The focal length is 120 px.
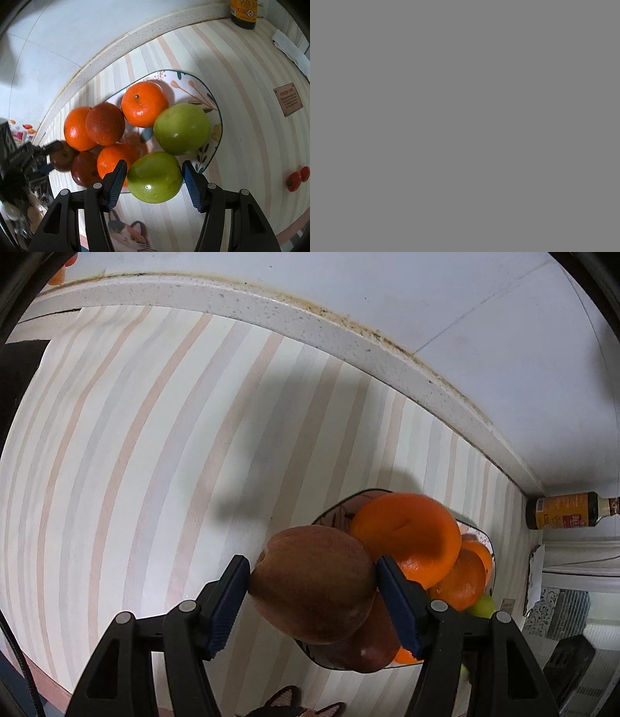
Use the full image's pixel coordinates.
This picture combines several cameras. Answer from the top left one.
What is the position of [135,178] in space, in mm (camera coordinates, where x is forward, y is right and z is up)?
(99, -16, -41)

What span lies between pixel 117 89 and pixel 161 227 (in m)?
0.27

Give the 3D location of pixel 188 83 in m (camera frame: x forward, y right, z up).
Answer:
(0.145, 0.046, 0.064)

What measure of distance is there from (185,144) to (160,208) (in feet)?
0.40

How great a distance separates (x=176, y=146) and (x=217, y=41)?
208 mm

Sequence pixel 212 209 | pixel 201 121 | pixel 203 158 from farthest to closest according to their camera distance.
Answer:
1. pixel 203 158
2. pixel 201 121
3. pixel 212 209

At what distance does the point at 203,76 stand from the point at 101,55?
0.734 feet

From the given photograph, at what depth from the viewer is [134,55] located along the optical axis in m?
0.22

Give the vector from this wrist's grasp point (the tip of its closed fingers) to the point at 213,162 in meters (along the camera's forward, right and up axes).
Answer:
(0.013, 0.077, -0.005)

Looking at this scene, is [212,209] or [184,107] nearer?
[212,209]

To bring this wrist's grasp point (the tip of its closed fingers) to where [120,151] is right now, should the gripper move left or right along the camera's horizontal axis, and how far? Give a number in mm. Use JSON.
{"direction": "left", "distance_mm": 44}

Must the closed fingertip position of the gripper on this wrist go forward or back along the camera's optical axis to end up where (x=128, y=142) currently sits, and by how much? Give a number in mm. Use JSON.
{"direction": "forward", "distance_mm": 60}

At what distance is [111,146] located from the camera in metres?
0.15

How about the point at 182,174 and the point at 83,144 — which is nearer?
the point at 182,174

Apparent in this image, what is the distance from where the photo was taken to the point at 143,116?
0.14 m

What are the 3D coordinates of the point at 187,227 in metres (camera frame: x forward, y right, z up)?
(0.139, 0.053, -0.153)

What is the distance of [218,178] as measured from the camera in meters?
0.14

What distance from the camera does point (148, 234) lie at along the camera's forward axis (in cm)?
16.1

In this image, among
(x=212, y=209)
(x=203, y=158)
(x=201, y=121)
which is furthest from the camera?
(x=203, y=158)

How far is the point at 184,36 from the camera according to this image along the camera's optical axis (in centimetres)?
17.9

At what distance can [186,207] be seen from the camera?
14.7 centimetres

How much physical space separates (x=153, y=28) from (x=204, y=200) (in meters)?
0.29

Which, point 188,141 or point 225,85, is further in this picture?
point 225,85

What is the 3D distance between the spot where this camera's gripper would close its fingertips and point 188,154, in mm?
47

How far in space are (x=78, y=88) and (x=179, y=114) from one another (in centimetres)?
32.1

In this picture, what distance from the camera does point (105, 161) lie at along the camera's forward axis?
0.14 metres

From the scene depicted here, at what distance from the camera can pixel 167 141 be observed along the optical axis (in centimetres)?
11.5
